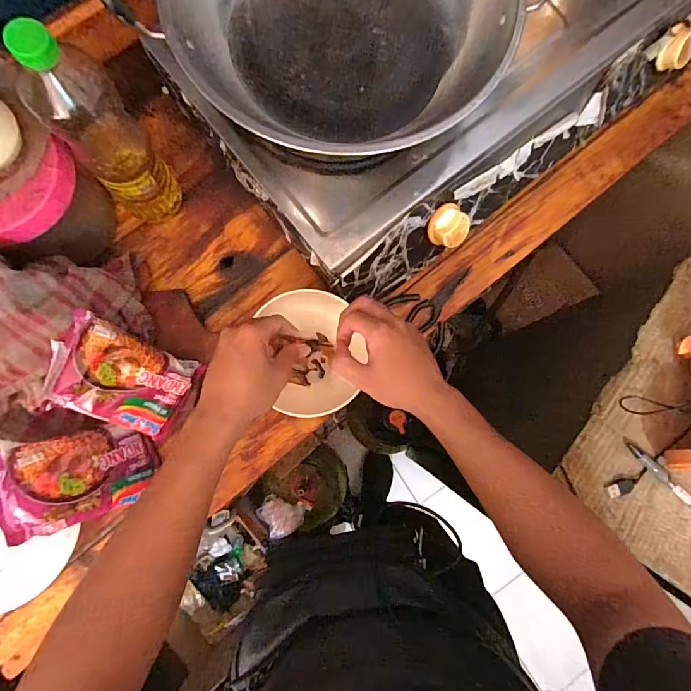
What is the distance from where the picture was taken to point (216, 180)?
23.33 inches

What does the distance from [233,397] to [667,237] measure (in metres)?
1.080

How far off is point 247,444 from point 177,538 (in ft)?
0.641

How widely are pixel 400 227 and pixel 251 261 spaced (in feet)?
0.708

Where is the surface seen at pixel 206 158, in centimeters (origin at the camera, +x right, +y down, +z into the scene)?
(-18.8, -25.5, 59.7)

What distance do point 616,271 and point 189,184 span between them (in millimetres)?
1117

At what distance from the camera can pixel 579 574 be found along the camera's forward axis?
1.085 feet

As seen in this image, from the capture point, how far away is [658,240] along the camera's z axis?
0.978 m

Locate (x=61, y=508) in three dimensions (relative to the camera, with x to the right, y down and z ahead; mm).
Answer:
(-294, 171, 446)

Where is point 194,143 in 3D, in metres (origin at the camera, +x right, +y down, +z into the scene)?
(-0.205, -0.276, 0.599)

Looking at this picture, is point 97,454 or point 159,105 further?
point 159,105

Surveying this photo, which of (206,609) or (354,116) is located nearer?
(354,116)

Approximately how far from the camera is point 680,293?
1.442 feet

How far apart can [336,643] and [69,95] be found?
570mm

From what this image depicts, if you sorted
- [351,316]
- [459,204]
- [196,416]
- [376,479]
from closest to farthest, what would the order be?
[196,416], [351,316], [459,204], [376,479]

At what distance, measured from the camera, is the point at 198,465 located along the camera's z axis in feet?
1.186

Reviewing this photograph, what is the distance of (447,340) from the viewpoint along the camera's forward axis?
146.8 cm

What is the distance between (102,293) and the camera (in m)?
0.472

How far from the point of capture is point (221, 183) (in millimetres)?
588

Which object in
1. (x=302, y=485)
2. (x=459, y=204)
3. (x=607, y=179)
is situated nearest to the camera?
(x=459, y=204)

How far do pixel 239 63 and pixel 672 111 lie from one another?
2.027ft

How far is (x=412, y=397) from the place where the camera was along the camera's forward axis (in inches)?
15.71

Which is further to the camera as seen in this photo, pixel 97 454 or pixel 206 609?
pixel 206 609
